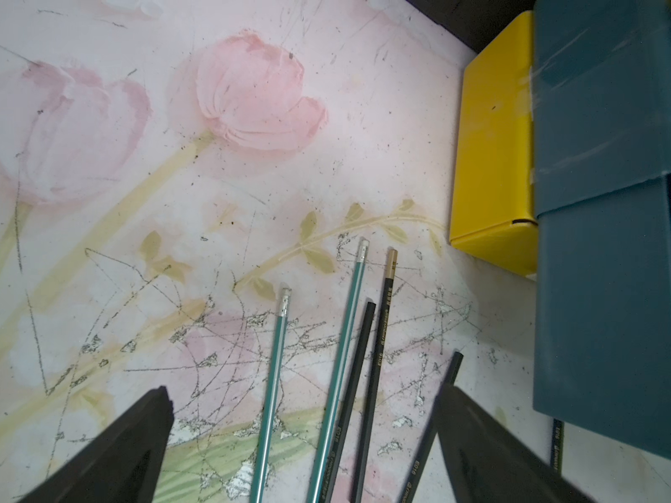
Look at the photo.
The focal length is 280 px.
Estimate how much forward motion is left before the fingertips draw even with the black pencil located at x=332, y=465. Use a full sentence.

The axial distance from the jaws to the black pencil located at x=332, y=465 is 1.8 inches.

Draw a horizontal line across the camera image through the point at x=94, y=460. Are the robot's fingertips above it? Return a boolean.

True.

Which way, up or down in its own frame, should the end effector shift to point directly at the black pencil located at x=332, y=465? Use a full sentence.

In the tool frame, the vertical direction toward the black pencil located at x=332, y=465 is down.

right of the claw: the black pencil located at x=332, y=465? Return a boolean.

true

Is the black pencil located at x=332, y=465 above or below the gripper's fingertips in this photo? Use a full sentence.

In the photo, the black pencil located at x=332, y=465 is below the gripper's fingertips.

